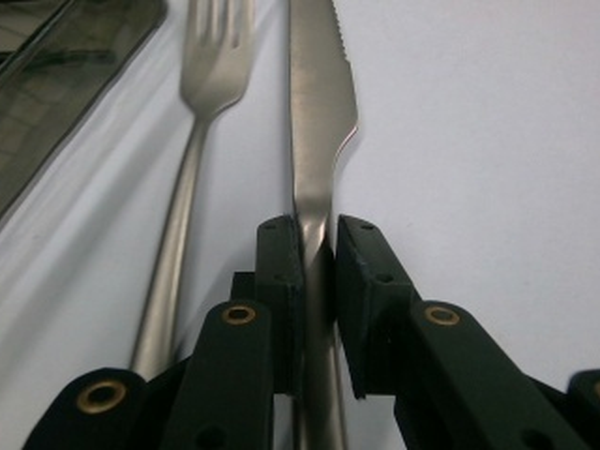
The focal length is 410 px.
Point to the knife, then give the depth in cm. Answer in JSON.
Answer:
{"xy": [319, 104], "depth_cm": 12.1}

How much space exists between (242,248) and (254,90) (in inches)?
2.23

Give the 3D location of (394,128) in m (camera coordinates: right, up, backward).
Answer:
(0.031, 0.031, -0.134)

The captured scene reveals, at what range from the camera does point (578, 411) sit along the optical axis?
0.054 metres

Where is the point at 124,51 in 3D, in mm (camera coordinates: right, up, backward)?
(-61, 60, -138)

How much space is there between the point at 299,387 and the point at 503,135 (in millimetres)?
104

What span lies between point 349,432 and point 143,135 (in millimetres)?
107

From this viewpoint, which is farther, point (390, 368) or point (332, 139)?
point (332, 139)

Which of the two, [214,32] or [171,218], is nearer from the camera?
[171,218]

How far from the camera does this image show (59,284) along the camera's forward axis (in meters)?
0.114

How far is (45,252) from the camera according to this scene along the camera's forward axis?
0.118m

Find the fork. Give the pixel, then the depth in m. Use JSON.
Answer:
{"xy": [195, 141], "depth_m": 0.130}

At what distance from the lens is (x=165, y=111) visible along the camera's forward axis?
13.6 cm

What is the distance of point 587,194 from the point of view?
12.6cm

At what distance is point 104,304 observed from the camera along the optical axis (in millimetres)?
112

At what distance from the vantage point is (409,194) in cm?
12.6

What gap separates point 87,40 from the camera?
12.1cm

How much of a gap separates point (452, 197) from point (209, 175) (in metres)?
0.075

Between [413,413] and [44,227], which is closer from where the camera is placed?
[413,413]
